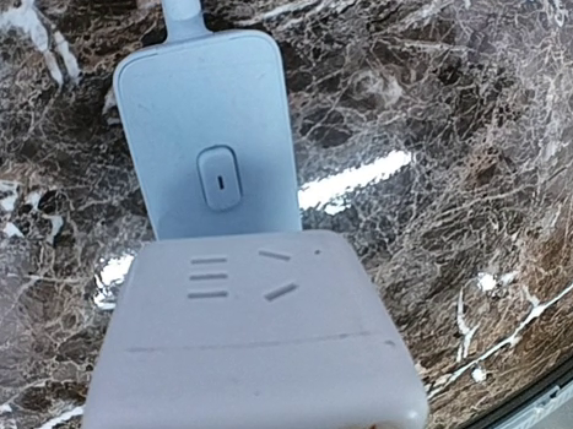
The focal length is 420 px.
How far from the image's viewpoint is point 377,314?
7.3cm

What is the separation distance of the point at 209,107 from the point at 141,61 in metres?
0.021

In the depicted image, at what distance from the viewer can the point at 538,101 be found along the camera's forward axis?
6.84 inches

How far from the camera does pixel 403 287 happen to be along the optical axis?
0.200 m

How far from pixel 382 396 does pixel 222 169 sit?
2.90 inches

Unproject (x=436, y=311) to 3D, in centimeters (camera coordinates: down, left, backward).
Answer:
(5.3, -8.3, -21.9)

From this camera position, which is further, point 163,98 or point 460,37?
point 460,37

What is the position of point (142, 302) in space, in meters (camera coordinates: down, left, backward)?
(0.017, 0.027, -0.076)

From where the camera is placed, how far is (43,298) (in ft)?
0.471

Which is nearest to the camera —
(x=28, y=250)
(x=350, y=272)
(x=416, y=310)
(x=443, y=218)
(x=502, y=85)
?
(x=350, y=272)

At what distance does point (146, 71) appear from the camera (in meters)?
0.095

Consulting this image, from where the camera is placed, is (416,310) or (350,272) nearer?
(350,272)

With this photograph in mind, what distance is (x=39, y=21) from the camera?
0.331ft

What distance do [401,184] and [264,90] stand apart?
0.085 metres

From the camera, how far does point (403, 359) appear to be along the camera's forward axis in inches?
2.52

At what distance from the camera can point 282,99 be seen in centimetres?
11.0

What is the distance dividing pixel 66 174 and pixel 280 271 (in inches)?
3.36

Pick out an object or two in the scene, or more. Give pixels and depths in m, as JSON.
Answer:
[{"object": "grey power strip", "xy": [210, 123], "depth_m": 0.106}, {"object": "white cube plug", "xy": [253, 368], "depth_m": 0.061}]
